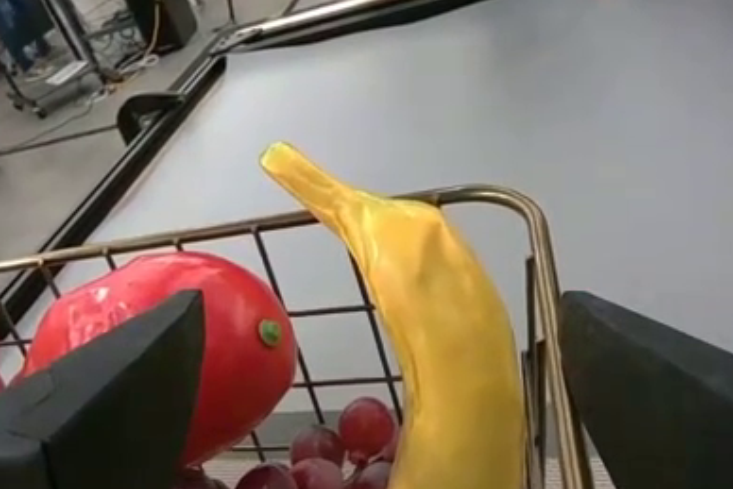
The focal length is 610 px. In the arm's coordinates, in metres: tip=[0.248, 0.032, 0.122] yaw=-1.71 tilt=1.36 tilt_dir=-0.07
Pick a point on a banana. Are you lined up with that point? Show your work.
Banana: at (443, 316)
Going straight down, the gripper lands: below the picture
Offset right in the picture: about 0.008 m
Offset up in the picture: about 0.033 m
Picture right, in the arm's axes = (cos(yaw), sin(yaw)) = (cos(-1.71), sin(-1.71)) = (-0.139, -0.990)
Picture up, in the arm's axes = (-sin(yaw), cos(yaw)) = (0.990, -0.139)
Move = offset right * picture right + offset up * picture up = 0.008 * (-0.139, -0.990) + 0.033 * (0.990, -0.139) = (0.032, -0.013) m
Goal = tip + move = (0.248, 0.032) + (0.032, -0.013) = (0.280, 0.019) m
Distance to move = sqrt(0.032^2 + (-0.013)^2) = 0.035 m
Lined up (within 0.02 m)? 0.035 >= 0.02, so no
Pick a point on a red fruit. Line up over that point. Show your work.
Red fruit: at (250, 361)
Going straight down, the gripper lands: below the picture
Offset right in the picture: about -0.043 m
Offset up in the picture: about 0.030 m
Picture right, in the arm's axes = (cos(yaw), sin(yaw)) = (cos(-1.71), sin(-1.71)) = (-0.139, -0.990)
Picture up, in the arm's axes = (-sin(yaw), cos(yaw)) = (0.990, -0.139)
Move = offset right * picture right + offset up * picture up = -0.043 * (-0.139, -0.990) + 0.030 * (0.990, -0.139) = (0.036, 0.038) m
Goal = tip + move = (0.248, 0.032) + (0.036, 0.038) = (0.284, 0.070) m
Distance to move = sqrt(0.036^2 + 0.038^2) = 0.052 m
Lined up to begin with (within 0.02 m)? 0.052 >= 0.02, so no
